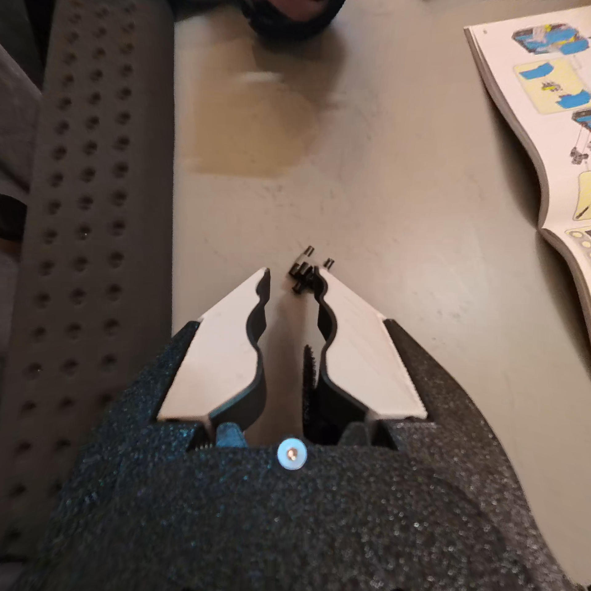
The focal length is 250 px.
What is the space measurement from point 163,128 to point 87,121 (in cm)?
5.2

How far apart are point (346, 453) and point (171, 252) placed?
0.564ft

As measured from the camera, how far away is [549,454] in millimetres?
143

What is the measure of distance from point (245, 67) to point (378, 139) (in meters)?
0.130

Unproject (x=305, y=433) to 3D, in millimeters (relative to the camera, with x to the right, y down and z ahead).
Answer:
(6, 84, 151)

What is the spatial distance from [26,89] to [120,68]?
0.072 m

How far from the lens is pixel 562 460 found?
14.2 centimetres

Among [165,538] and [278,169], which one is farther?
[278,169]

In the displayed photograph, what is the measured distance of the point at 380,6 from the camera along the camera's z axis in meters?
0.216

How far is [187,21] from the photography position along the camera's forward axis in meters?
0.222

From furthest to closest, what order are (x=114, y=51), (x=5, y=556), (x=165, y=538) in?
(x=114, y=51) → (x=5, y=556) → (x=165, y=538)

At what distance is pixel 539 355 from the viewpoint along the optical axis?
0.507 feet

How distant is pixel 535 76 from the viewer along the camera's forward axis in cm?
18.5

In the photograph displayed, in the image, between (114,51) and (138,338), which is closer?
(138,338)

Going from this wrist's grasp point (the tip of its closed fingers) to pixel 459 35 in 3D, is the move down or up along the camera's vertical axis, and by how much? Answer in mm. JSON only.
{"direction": "up", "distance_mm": 201}

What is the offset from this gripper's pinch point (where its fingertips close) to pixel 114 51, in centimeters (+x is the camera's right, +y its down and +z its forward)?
(-13.9, -17.3, 3.9)

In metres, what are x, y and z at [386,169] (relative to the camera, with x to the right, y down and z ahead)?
(0.068, -0.095, 0.185)

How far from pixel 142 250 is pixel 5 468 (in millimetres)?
140

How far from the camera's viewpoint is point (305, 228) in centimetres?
17.9

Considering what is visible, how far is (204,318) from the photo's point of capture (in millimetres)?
95

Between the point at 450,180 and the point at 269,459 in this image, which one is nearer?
the point at 269,459

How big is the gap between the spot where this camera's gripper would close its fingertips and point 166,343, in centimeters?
9.5

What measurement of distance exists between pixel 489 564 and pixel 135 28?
1.100 ft

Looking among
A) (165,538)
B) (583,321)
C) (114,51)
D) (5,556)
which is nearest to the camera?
(165,538)

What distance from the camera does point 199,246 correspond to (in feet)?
0.589

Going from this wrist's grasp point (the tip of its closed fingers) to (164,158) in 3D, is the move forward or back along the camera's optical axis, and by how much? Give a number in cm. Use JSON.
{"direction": "forward", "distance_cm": 3.2}

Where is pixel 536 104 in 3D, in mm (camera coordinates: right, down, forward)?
(172, -137, 177)
